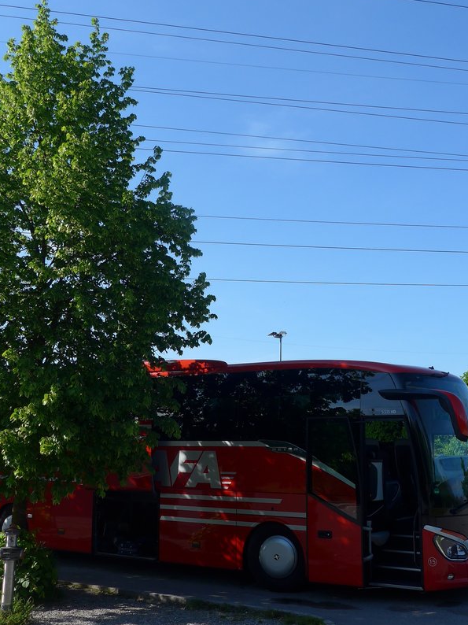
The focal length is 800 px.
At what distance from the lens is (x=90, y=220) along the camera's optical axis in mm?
9880

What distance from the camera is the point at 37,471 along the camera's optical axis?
1004 cm

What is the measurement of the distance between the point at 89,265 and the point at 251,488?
4.52m

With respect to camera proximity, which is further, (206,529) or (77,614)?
(206,529)

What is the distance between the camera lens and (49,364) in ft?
32.8

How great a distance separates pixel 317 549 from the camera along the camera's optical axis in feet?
37.6

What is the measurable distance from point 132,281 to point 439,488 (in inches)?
194

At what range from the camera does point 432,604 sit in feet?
36.5

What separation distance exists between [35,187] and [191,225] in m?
2.21

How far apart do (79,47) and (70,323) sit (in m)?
4.23

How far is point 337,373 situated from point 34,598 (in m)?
5.03

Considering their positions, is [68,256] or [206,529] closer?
[68,256]

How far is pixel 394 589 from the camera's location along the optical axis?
39.6 ft

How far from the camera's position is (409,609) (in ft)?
35.4

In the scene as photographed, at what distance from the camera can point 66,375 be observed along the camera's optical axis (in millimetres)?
9873

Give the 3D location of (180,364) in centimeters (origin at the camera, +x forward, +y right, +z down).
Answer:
(1351, -90, 86)

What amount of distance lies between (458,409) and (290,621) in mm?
3252

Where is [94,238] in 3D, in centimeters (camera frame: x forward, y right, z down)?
(1014, -177, -94)

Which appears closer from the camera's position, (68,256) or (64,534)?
(68,256)

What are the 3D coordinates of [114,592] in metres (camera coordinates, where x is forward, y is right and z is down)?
(11.36, -1.65, 3.87)

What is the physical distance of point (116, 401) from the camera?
10.0 meters
